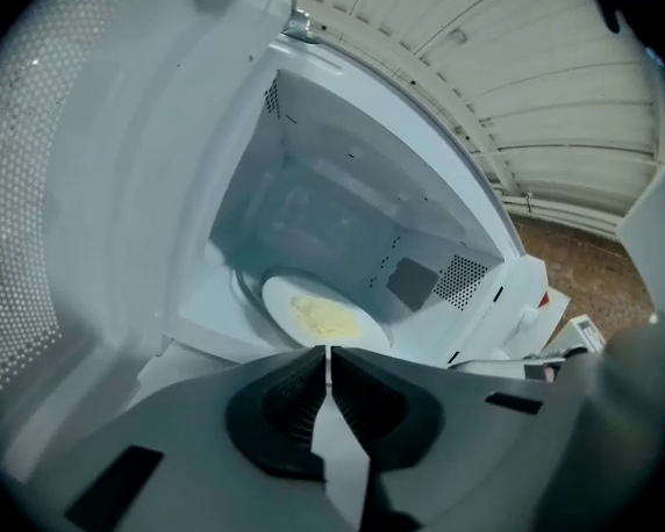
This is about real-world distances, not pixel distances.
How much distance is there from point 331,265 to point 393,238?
0.493ft

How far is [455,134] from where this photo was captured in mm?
1666

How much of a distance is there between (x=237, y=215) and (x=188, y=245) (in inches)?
6.01

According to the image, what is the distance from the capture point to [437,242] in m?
0.27

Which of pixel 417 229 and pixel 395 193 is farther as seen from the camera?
pixel 417 229

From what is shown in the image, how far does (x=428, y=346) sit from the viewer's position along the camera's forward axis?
0.699 feet

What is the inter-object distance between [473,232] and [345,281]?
0.28 m

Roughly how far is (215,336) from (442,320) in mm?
259

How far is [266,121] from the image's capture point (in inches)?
4.19

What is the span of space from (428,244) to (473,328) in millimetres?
154

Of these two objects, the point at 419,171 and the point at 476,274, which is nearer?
the point at 419,171

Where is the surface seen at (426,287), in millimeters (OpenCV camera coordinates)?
(147, 34, 258)

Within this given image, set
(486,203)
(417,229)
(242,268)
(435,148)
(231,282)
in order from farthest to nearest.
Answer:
(417,229) > (242,268) > (231,282) > (486,203) > (435,148)

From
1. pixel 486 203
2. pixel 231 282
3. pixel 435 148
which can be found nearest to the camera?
pixel 435 148

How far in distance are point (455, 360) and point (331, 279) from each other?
0.904ft

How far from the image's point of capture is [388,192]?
255mm

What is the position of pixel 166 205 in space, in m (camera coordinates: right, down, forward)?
(-0.085, -0.031, 0.067)

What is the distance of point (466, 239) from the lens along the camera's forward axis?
19.2 centimetres

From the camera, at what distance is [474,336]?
0.19 metres

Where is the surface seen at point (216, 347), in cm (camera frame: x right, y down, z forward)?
(-9.1, 6.6, 11.6)

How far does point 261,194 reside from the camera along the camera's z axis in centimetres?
28.7

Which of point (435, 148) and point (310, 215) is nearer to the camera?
point (435, 148)

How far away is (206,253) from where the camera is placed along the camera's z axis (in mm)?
154
